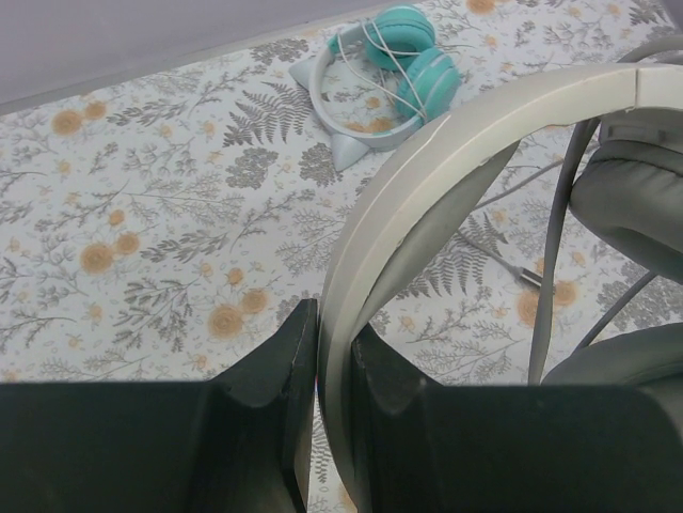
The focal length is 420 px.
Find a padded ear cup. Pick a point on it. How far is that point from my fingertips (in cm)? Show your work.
Where the fingertips would meet: at (329, 311), depth ~ 14.9 cm
Padded ear cup: at (626, 195), depth ~ 13.1 cm
Ahead = object depth - fingertip depth = 13.1 - 14.9 = -1.8 cm
Right of the fingertips ~ 9.5 cm
Down from the fingertips ~ -3.9 cm
Total distance = sqrt(ahead**2 + right**2 + down**2) = sqrt((-1.8)**2 + 9.5**2 + (-3.9)**2) = 10.4 cm
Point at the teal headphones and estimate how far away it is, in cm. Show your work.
Pixel: (399, 40)
Edge pixels: (317, 114), (444, 52)
Span in the image = sqrt((444 - 317)**2 + (114 - 52)**2) = 141 px
Actual span ~ 17.1 cm
Depth = focal length * actual span / span in the image = 420 * 17.1 / 141 = 50.9 cm
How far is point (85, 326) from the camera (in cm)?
49.2
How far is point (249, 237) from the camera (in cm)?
52.0
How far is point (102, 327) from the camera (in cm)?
49.2
